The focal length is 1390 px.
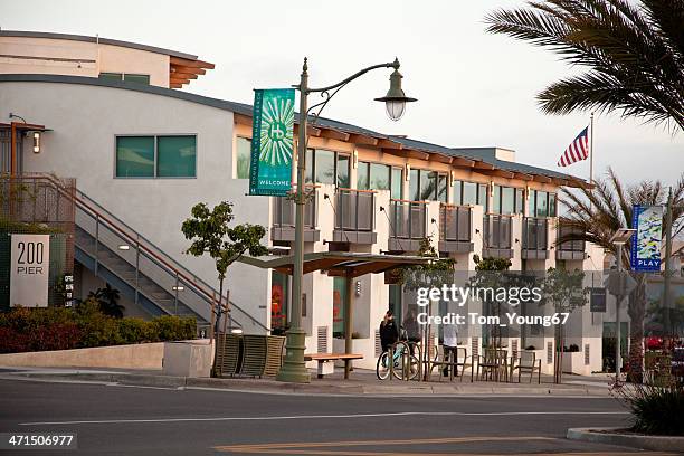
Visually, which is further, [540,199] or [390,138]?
[540,199]

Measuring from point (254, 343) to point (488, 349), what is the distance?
9211mm

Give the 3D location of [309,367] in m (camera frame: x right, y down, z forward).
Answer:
(-0.91, 3.85, 38.47)

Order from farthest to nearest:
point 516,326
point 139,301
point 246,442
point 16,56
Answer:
point 516,326, point 16,56, point 139,301, point 246,442

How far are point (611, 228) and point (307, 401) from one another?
28.0 m

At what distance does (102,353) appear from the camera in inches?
1325

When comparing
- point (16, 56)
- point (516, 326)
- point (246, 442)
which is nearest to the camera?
point (246, 442)

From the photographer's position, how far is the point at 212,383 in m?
29.0

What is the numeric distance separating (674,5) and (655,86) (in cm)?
149

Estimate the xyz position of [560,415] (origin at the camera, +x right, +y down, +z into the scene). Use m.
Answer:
(3.86, 3.31, 24.55)

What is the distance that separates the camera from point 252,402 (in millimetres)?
24328

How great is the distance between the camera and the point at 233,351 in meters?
30.4

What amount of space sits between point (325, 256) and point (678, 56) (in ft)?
40.4

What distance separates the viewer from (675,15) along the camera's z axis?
2000 centimetres

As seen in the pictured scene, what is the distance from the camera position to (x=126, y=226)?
132 ft

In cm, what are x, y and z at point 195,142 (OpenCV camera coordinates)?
(-424, -247, 4009)

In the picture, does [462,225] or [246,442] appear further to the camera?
[462,225]

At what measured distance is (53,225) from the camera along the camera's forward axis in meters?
37.0

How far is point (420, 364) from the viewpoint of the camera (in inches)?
1345

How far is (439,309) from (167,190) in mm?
12303

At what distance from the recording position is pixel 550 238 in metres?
59.7

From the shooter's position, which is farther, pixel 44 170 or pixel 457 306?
pixel 457 306

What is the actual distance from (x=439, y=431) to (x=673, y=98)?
6.17 m
